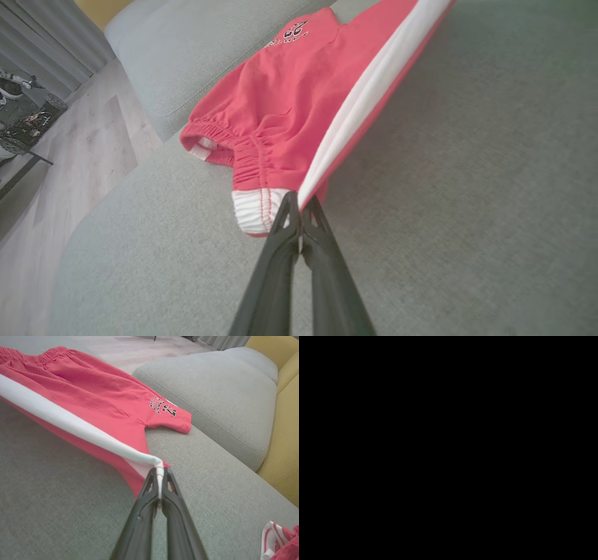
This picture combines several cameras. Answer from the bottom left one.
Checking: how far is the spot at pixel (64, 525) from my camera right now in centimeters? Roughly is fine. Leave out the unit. 15
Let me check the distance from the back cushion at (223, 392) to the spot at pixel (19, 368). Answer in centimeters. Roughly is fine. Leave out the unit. 57
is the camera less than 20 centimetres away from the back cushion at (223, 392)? no
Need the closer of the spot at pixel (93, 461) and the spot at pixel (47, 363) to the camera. spot at pixel (93, 461)
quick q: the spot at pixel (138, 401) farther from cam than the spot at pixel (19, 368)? yes
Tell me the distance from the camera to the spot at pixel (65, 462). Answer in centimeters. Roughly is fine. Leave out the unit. 19
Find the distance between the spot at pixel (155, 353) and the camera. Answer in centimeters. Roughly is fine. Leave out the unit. 174
